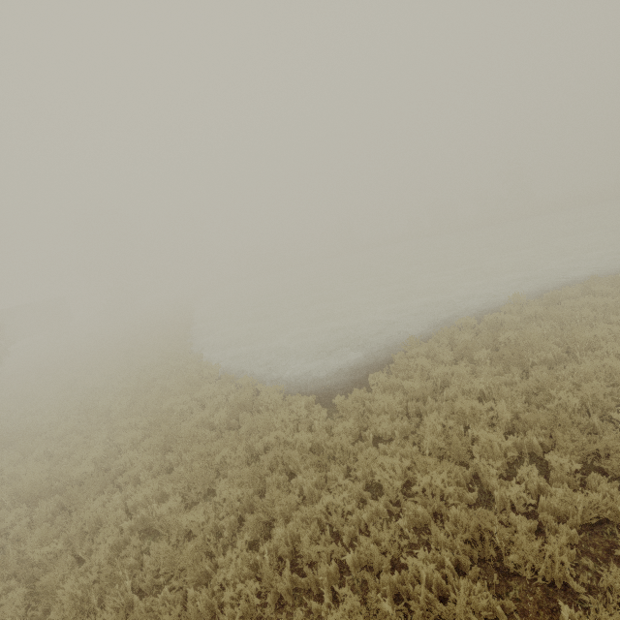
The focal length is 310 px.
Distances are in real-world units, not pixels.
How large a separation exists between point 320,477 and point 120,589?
3.53 meters

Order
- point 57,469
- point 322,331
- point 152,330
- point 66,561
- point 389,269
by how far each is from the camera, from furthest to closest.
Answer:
point 389,269 > point 152,330 > point 322,331 > point 57,469 > point 66,561

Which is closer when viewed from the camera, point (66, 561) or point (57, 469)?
point (66, 561)

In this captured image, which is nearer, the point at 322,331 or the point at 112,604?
the point at 112,604

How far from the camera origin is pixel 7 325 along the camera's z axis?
34.0 metres

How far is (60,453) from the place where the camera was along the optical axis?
9.37 metres

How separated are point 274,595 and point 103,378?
1548 centimetres

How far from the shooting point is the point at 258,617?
421 centimetres

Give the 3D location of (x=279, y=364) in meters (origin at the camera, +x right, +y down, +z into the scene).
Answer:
(-1.31, 2.35, 13.30)

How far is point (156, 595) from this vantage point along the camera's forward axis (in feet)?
15.9

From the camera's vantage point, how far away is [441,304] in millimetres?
15633

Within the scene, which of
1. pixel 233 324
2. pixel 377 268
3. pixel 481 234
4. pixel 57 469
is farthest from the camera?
pixel 481 234

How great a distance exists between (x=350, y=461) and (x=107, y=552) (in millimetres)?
4558

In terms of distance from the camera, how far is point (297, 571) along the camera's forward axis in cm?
466

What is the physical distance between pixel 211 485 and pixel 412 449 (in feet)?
14.2

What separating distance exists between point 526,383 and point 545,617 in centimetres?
425

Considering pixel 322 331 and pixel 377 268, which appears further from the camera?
pixel 377 268

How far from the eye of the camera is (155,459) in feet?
26.0
